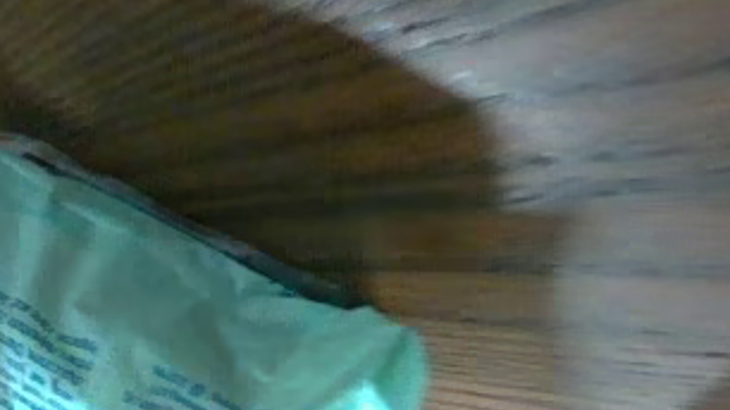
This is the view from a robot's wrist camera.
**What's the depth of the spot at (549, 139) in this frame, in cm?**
~7.0 cm

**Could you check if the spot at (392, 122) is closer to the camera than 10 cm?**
Yes

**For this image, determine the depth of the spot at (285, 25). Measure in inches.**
~3.1 in

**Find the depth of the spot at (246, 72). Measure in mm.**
~87 mm

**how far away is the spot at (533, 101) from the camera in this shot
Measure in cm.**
~6.7 cm

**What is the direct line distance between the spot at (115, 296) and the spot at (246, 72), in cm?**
~3.3 cm

